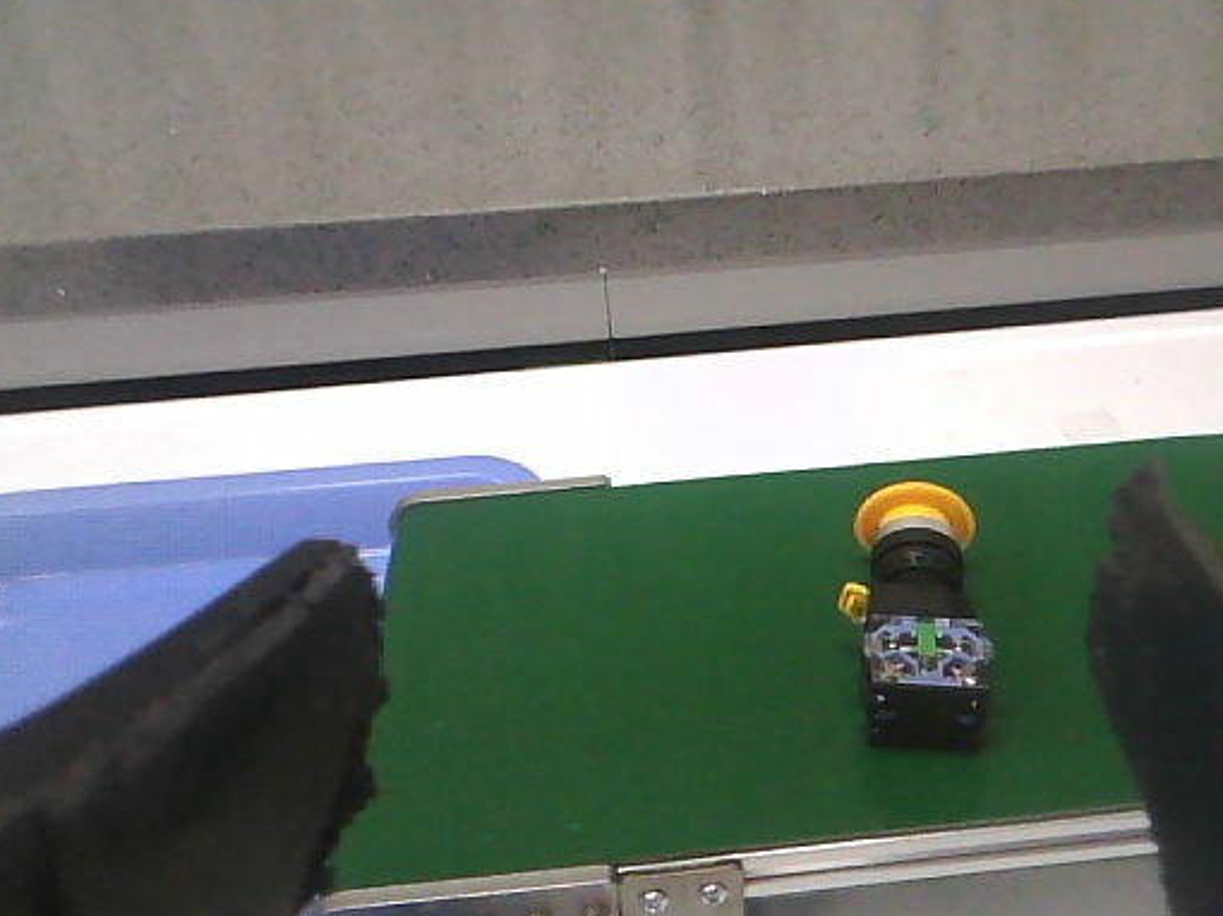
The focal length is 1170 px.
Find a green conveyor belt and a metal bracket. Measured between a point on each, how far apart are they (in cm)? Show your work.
Green conveyor belt: pixel (627, 663), depth ≈ 37.2 cm
Metal bracket: pixel (684, 914), depth ≈ 32.7 cm
Difference in the image plane ≈ 6.0 cm
Depth difference = 37.2 − 32.7 = 4.5 cm
Straight-line distance = √(difference in the image plane² + depth difference²) = √(6.0² + 4.5²) = 7.5 cm
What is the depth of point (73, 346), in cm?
58.6
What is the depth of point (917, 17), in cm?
74.4
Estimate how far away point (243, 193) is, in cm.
57.7
